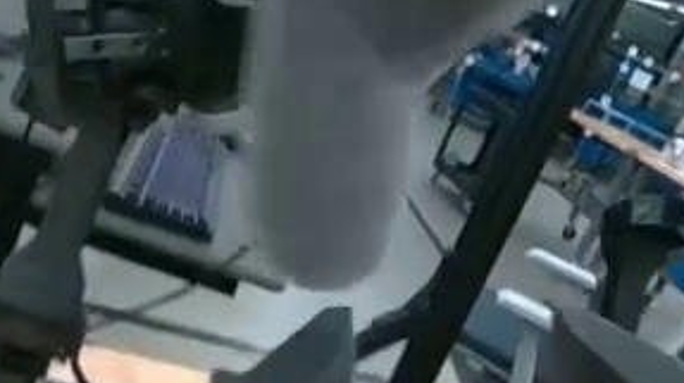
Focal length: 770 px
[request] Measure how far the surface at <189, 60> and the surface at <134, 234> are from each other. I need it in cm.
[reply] 73.5
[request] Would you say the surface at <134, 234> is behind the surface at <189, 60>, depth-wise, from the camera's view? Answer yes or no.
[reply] yes
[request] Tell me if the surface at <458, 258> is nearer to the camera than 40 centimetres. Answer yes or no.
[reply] no
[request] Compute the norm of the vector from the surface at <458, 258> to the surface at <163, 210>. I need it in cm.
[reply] 51.4
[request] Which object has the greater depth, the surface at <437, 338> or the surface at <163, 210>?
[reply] surface at <163, 210>
